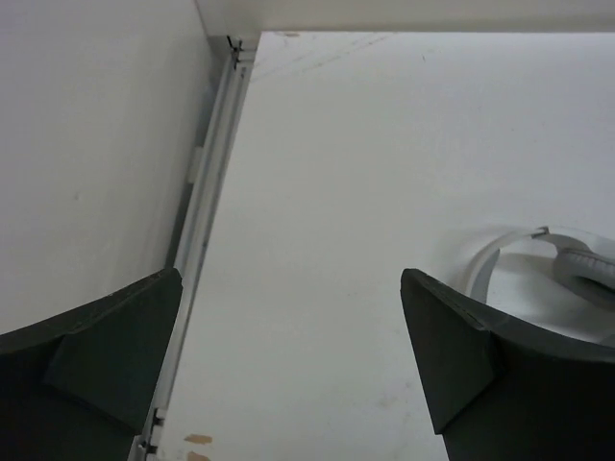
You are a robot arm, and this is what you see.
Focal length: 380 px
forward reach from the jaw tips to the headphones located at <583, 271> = 0.135 m
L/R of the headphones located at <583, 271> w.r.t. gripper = Right
